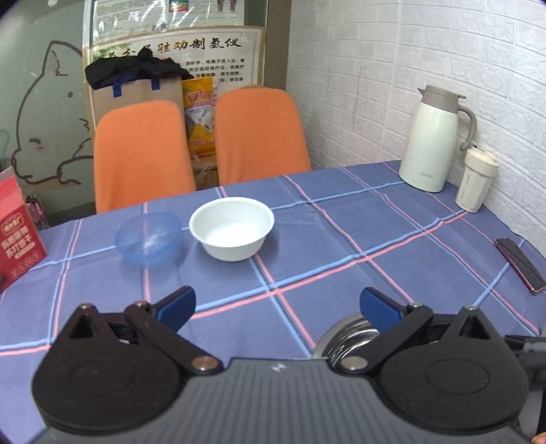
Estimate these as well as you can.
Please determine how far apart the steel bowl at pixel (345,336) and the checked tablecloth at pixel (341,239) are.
Roughly 7.7 inches in a straight line.
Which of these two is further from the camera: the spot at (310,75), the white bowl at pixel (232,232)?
My answer is the spot at (310,75).
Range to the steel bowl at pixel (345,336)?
It's about 8.8 inches away.
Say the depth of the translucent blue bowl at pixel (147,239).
About 14.5 inches from the camera.
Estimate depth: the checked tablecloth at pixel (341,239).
That's 15.6 inches.
